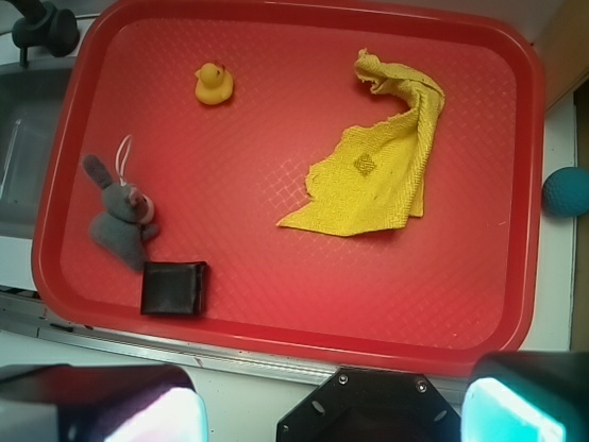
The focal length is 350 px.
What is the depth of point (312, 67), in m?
0.310
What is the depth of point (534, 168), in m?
0.284
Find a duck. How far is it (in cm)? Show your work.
Pixel: (216, 82)
Endpoints: (214, 63), (214, 104)
Span in the image = 104 - 63 = 41 px
True span: about 3.4 cm
Distance = focal length * true span / span in the image = 350 * 3.4 / 41 = 29.0 cm
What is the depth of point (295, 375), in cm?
28.8
